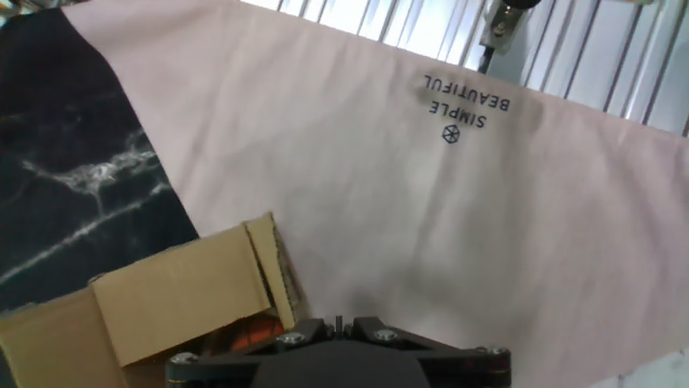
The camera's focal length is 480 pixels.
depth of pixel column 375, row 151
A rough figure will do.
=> 18 inches
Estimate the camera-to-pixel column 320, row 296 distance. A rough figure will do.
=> 18 inches
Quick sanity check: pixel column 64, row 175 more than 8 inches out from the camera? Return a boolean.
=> true
